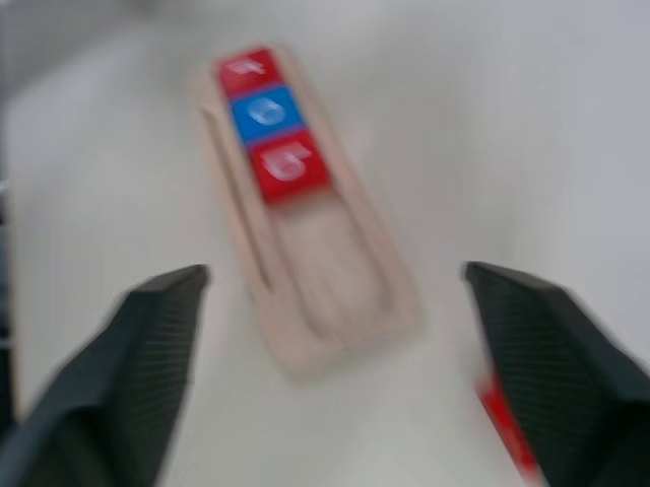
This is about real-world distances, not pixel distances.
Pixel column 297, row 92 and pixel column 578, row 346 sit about 0.181 m from each other.
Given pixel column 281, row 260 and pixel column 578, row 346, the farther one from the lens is pixel column 281, row 260.
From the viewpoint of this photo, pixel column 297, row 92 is 0.208 m away.
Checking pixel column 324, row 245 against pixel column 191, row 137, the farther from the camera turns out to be pixel column 191, row 137.
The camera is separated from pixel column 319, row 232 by 0.175 m.
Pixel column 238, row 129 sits 0.195 m from the camera.
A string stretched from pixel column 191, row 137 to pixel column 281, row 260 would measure 0.086 m.
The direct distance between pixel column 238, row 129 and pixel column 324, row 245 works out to 0.073 m.
